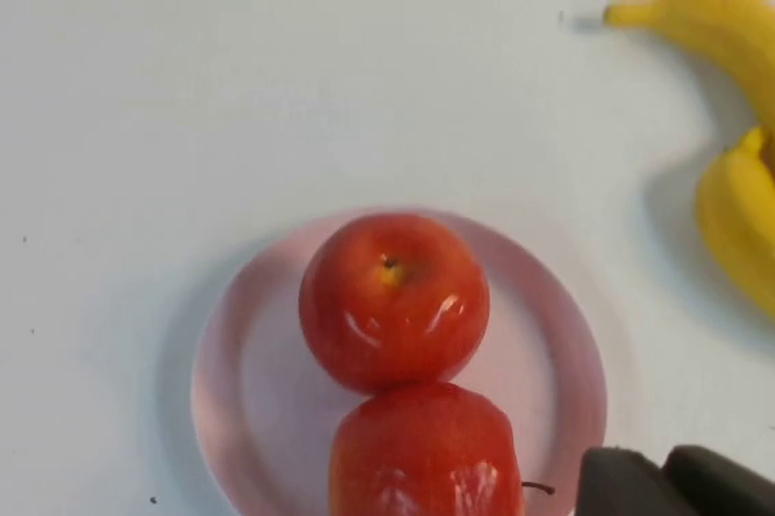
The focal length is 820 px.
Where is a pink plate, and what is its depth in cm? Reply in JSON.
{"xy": [267, 409], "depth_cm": 38.0}
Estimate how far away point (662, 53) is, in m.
0.47
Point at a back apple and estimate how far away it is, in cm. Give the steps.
Location: (395, 296)
Edges: (300, 318), (485, 281)
Size in pixels = √((485 − 300)² + (318 − 281)²) = 189 px
Real size ≈ 7.8 cm
Distance from the camera = focal length × real size ÷ size in pixels = 820 × 7.8 ÷ 189 = 33.8 cm
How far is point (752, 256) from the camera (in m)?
0.39
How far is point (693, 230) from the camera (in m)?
0.42
